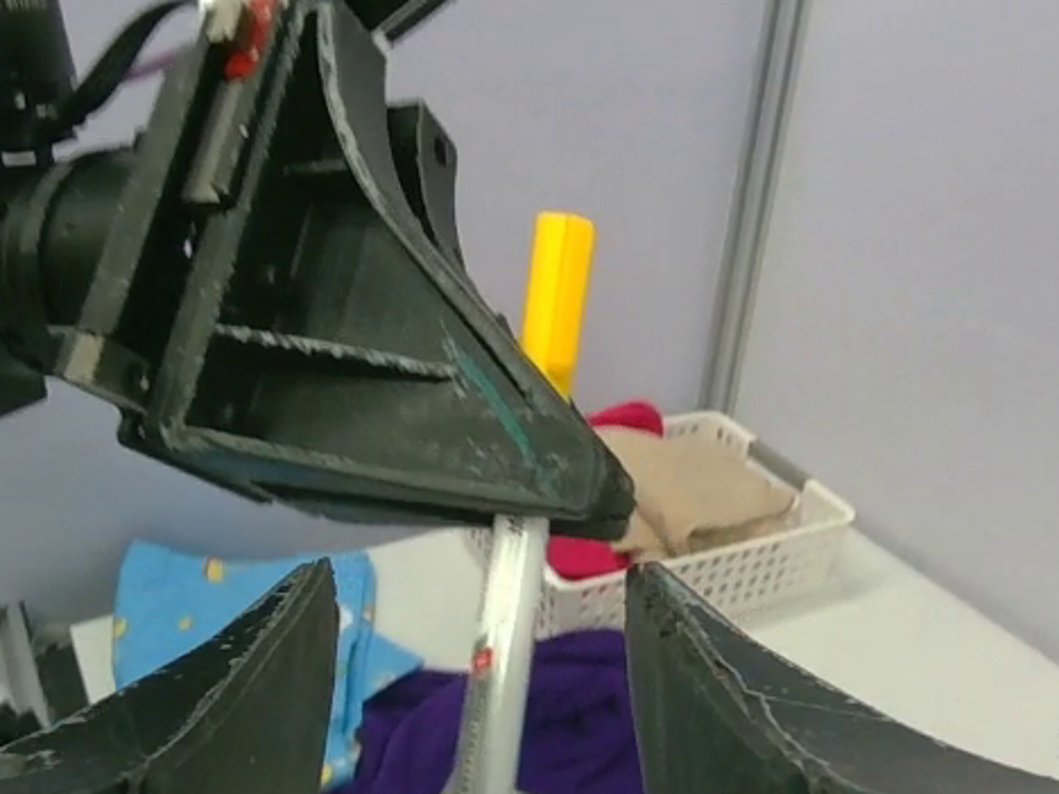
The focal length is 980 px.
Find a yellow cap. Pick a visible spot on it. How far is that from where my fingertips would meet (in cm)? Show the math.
Where the fingertips would meet: at (480, 579), depth ≈ 15.0 cm
Yellow cap: at (564, 234), depth ≈ 18.1 cm
Forward = object depth - fingertip depth = 18.1 - 15.0 = 3.1 cm
Right of the fingertips ≈ 1.5 cm
Down from the fingertips ≈ -6.0 cm
Straight-line distance = √(forward² + right² + down²) = √(3.1² + 1.5² + (-6.0)²) = 6.9 cm
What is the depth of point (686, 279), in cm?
99.3
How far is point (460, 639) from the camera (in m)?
0.785
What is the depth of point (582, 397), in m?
0.998
